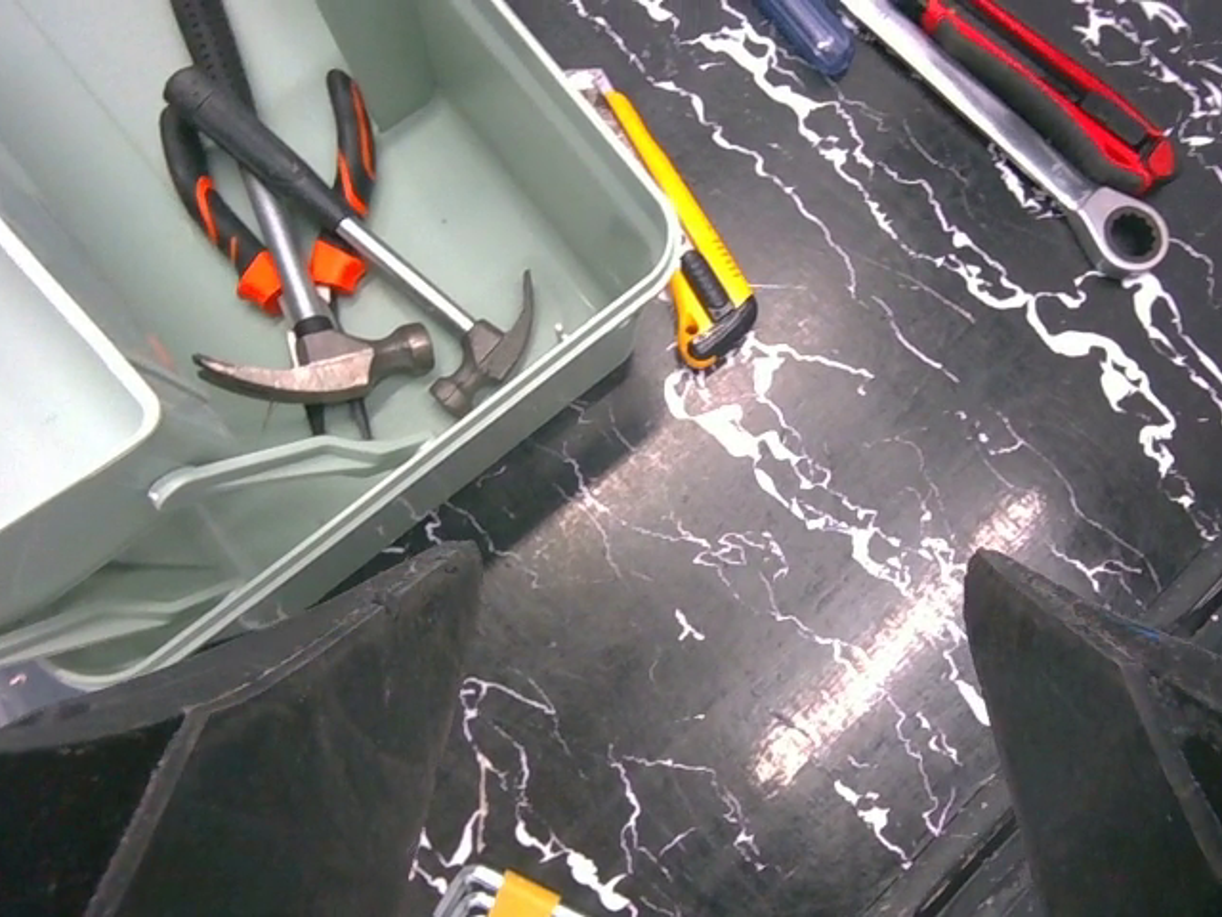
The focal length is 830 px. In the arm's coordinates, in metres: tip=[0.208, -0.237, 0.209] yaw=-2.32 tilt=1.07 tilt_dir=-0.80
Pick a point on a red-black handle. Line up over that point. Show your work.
Red-black handle: pixel (1064, 100)
Going straight down, the gripper lands at: (675, 598)
Offset right in the picture ≈ 0.175 m
Offset up in the picture ≈ 0.228 m
Picture right, in the arm's axes = (cos(yaw), sin(yaw)) = (cos(-2.32), sin(-2.32)) = (-0.681, -0.732)
Picture up, in the arm's axes = (-sin(yaw), cos(yaw)) = (0.732, -0.681)
Move = offset right · picture right + offset up · picture up = 0.175 · (-0.681, -0.732) + 0.228 · (0.732, -0.681) = (0.048, -0.283) m
Goal = tip + move = (0.208, -0.237) + (0.048, -0.283) = (0.256, -0.520) m
Length of the move = √(0.048² + (-0.283)²) = 0.287 m
Lined up before moving (within 0.02 m)? 0.287 ≥ 0.02, so no
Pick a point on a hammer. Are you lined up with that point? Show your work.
Hammer: pixel (203, 104)
Going straight down, the gripper lands at: (675, 598)
Offset right in the picture ≈ -0.186 m
Offset up in the picture ≈ 0.184 m
Picture right, in the arm's axes = (cos(yaw), sin(yaw)) = (cos(-2.32), sin(-2.32)) = (-0.681, -0.732)
Picture up, in the arm's axes = (-sin(yaw), cos(yaw)) = (0.732, -0.681)
Move = offset right · picture right + offset up · picture up = -0.186 · (-0.681, -0.732) + 0.184 · (0.732, -0.681) = (0.261, 0.011) m
Goal = tip + move = (0.208, -0.237) + (0.261, 0.011) = (0.469, -0.226) m
Length of the move = √(0.261² + 0.011²) = 0.261 m
Lined up (within 0.02 m)? 0.261 ≥ 0.02, so no
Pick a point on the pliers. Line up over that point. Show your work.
Pliers: pixel (333, 258)
Going straight down, the gripper lands at: (675, 598)
Offset right in the picture ≈ -0.140 m
Offset up in the picture ≈ 0.132 m
Picture right, in the arm's axes = (cos(yaw), sin(yaw)) = (cos(-2.32), sin(-2.32)) = (-0.681, -0.732)
Picture up, in the arm's axes = (-sin(yaw), cos(yaw)) = (0.732, -0.681)
Move = offset right · picture right + offset up · picture up = -0.140 · (-0.681, -0.732) + 0.132 · (0.732, -0.681) = (0.192, 0.013) m
Goal = tip + move = (0.208, -0.237) + (0.192, 0.013) = (0.400, -0.224) m
Length of the move = √(0.192² + 0.013²) = 0.192 m
Lined up before moving (within 0.02 m)? 0.192 ≥ 0.02, so no
